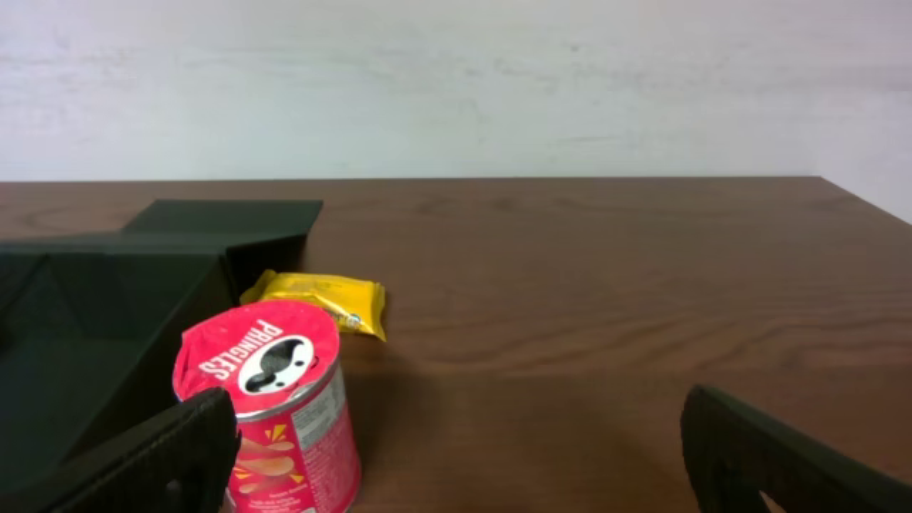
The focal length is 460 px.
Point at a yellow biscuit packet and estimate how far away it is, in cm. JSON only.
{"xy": [349, 298], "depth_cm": 35.1}
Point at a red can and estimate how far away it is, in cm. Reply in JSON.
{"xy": [261, 351], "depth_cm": 20.1}
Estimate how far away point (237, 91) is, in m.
0.559
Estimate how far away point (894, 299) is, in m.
0.404
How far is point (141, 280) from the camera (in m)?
0.312
